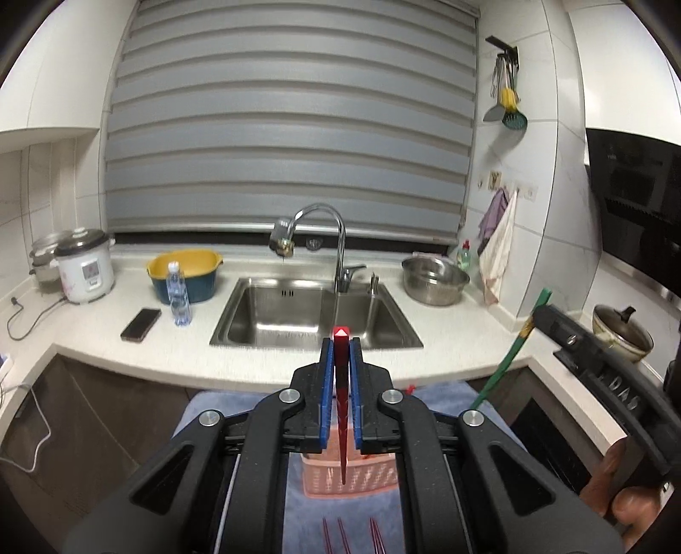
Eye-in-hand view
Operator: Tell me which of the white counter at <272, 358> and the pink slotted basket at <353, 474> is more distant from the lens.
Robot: The white counter is further.
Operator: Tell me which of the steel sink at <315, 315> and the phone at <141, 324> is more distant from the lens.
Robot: The steel sink is further.
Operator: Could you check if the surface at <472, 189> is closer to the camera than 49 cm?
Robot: no
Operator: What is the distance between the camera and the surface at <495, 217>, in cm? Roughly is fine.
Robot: 84 cm, roughly.
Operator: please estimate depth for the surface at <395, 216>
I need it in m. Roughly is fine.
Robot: Maybe 1.07 m.
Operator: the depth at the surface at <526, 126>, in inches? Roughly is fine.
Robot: Looks like 25 in.
